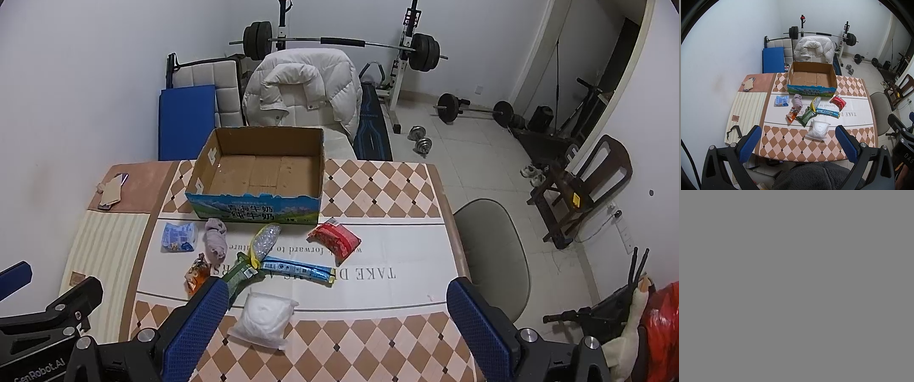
viewer distance to the white jacket at pixel x=814, y=49 (cm) = 114.4
the light blue packet at pixel x=781, y=100 distance from the white pouch at pixel x=818, y=130 (cm) = 31.9
camera-to-yellow-silver packet at pixel x=815, y=102 distance (cm) = 59.9
lens-to-table at pixel x=797, y=146 distance (cm) = 48.7
lens-to-white pouch at pixel x=818, y=130 distance (cm) = 48.1
distance from camera to the point at x=793, y=56 (cm) = 126.1
the orange packet at pixel x=791, y=115 range from camera (cm) = 56.0
far object the card at pixel x=748, y=84 vs the green packet at pixel x=805, y=117 = card
